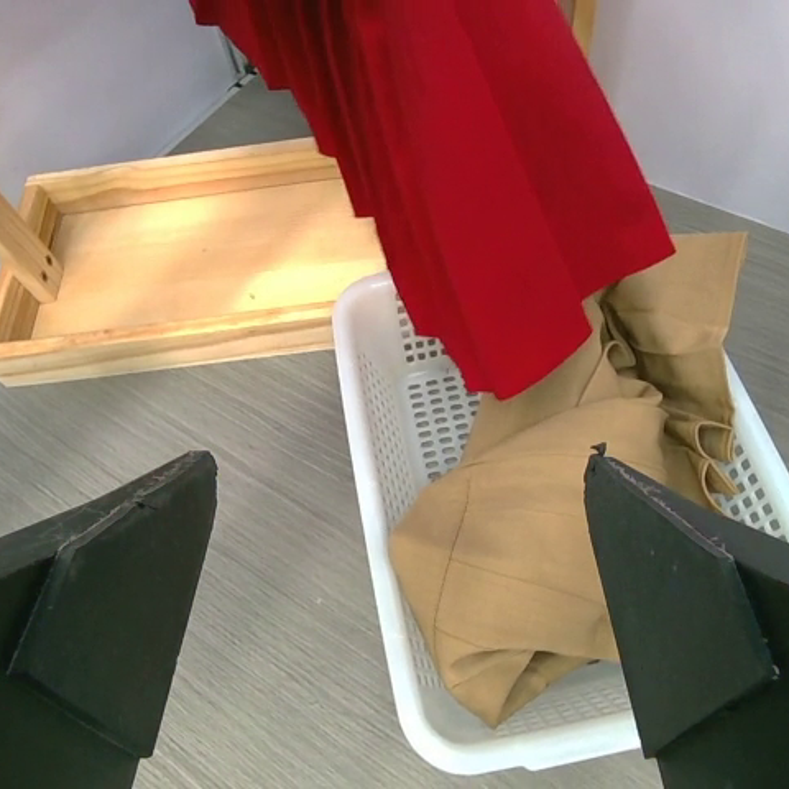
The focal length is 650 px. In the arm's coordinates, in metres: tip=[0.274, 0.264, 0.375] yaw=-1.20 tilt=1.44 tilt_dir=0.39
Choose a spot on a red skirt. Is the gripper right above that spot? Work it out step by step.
Red skirt: at (462, 114)
Going straight down, the gripper lands at: (447, 661)
Error right in the picture ≈ 0.021 m
Error up in the picture ≈ 0.176 m
Picture right, in the arm's axes = (cos(yaw), sin(yaw)) = (cos(-1.20), sin(-1.20)) = (0.362, -0.932)
Picture up, in the arm's axes = (-sin(yaw), cos(yaw)) = (0.932, 0.362)
Move = error right * picture right + error up * picture up = 0.021 * (0.362, -0.932) + 0.176 * (0.932, 0.362) = (0.172, 0.044) m
Target = tip + move = (0.274, 0.264) + (0.172, 0.044) = (0.446, 0.308) m
Length of the move = sqrt(0.172^2 + 0.044^2) = 0.178 m
Lined up (within 0.02 m)? 0.178 >= 0.02, so no
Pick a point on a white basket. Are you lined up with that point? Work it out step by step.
White basket: at (408, 403)
Going straight down, the gripper lands at: (447, 661)
Error right in the picture ≈ -0.033 m
Error up in the picture ≈ 0.227 m
Picture right, in the arm's axes = (cos(yaw), sin(yaw)) = (cos(-1.20), sin(-1.20)) = (0.362, -0.932)
Picture up, in the arm's axes = (-sin(yaw), cos(yaw)) = (0.932, 0.362)
Move = error right * picture right + error up * picture up = -0.033 * (0.362, -0.932) + 0.227 * (0.932, 0.362) = (0.200, 0.113) m
Target = tip + move = (0.274, 0.264) + (0.200, 0.113) = (0.474, 0.377) m
Length of the move = sqrt(0.200^2 + 0.113^2) = 0.230 m
Lined up (within 0.02 m)? 0.230 >= 0.02, so no
